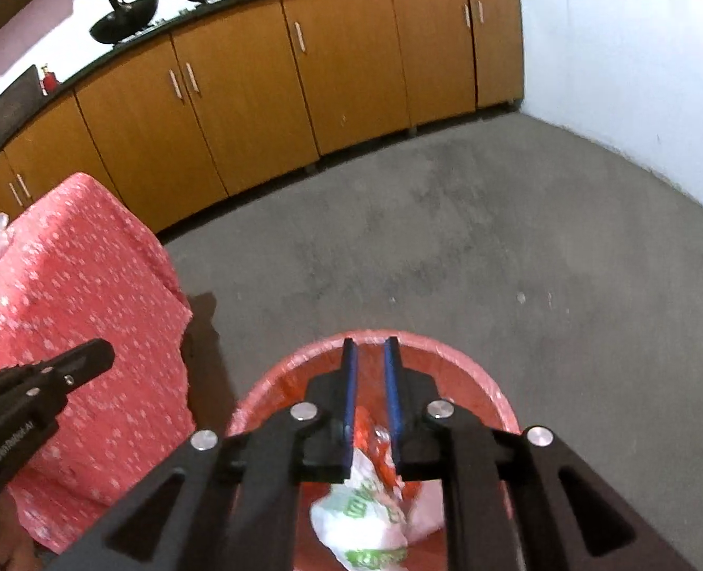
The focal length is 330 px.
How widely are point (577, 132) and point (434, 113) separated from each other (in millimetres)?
731

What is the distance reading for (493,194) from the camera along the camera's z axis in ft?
3.033

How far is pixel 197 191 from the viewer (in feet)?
3.487

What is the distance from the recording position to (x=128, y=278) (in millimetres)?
457

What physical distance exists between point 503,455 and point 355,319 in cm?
65.3

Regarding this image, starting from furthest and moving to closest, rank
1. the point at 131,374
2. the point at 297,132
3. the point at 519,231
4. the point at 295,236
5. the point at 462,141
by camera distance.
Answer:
the point at 462,141 > the point at 297,132 > the point at 295,236 > the point at 519,231 > the point at 131,374

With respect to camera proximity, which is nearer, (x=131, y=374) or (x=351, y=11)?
(x=131, y=374)

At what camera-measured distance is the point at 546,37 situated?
0.978 m

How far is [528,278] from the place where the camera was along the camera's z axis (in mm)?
680

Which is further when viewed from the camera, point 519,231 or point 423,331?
point 519,231

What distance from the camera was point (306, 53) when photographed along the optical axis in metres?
0.893

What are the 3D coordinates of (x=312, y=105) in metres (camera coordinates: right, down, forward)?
(-0.149, -0.645, 1.035)

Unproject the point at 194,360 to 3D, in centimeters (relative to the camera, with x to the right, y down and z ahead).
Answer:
(-38.8, 18.8, 72.1)

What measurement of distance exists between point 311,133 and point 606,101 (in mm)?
1293

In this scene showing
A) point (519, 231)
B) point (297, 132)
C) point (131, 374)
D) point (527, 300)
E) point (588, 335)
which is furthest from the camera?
point (297, 132)

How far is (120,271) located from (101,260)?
0.191 ft

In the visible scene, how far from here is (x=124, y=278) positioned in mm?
438

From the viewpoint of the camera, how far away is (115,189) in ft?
2.936

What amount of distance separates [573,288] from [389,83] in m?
0.994

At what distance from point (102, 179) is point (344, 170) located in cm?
93.4

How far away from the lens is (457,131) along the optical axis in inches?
51.35

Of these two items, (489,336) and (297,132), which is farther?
(297,132)

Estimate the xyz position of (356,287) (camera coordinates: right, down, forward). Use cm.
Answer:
(1.3, 0.5, 78.1)
